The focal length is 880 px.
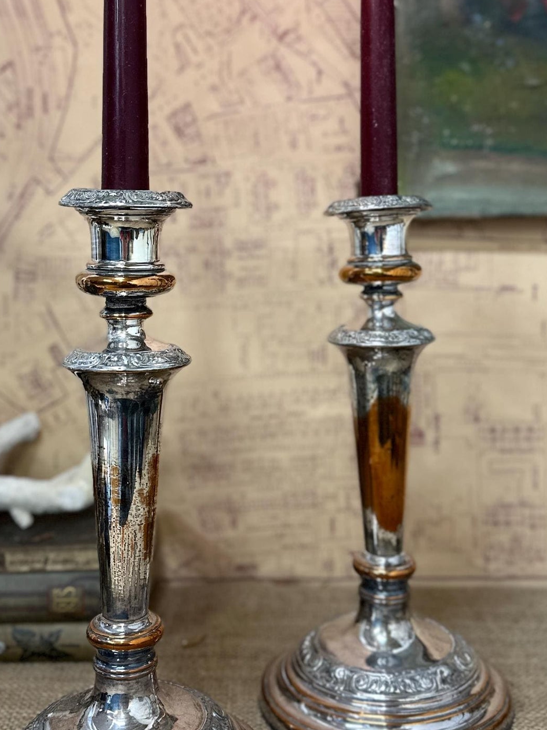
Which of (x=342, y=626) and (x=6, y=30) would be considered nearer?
(x=342, y=626)

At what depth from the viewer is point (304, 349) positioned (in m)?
1.01

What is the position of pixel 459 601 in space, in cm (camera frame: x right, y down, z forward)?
(20, 25, 98)

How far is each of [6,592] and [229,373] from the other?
33cm

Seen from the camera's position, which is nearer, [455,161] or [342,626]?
[342,626]

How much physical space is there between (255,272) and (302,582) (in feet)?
1.19

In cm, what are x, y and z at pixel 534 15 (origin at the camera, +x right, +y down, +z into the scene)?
(28, -38, 92)

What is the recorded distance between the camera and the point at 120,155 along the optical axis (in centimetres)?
55

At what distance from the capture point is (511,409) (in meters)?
1.01

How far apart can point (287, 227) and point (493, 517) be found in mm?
406

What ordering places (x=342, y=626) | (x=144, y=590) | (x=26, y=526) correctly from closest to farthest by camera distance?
1. (x=144, y=590)
2. (x=342, y=626)
3. (x=26, y=526)

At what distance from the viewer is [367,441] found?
73 centimetres

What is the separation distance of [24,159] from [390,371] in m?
0.52

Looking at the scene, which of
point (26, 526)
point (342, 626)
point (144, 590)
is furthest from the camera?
point (26, 526)

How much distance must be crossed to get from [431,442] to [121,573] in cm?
50

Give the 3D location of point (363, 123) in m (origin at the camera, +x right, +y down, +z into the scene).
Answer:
(0.07, -0.20, 0.70)

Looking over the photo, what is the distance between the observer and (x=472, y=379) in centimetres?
101

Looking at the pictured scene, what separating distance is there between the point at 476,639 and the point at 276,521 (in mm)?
258

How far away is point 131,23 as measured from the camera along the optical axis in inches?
21.3

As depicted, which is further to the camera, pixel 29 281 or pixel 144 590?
pixel 29 281

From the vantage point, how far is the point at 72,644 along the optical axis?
852 mm

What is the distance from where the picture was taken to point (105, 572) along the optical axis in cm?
62

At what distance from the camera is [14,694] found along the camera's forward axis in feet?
2.61
